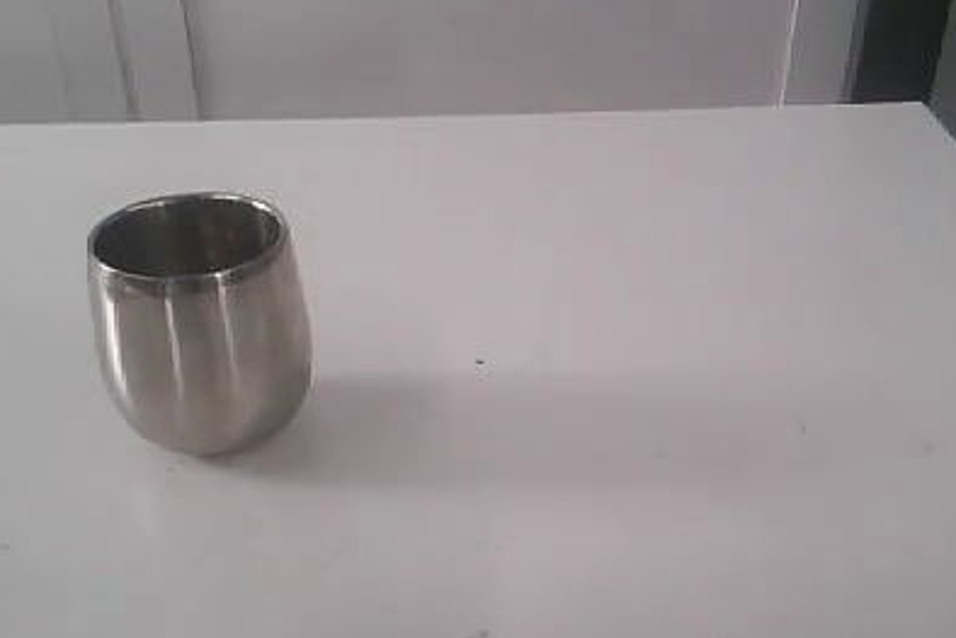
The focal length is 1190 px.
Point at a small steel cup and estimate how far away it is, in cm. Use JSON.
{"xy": [197, 287], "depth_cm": 38.7}
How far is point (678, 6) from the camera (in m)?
1.08
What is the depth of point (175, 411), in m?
0.41
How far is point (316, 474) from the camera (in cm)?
42.7
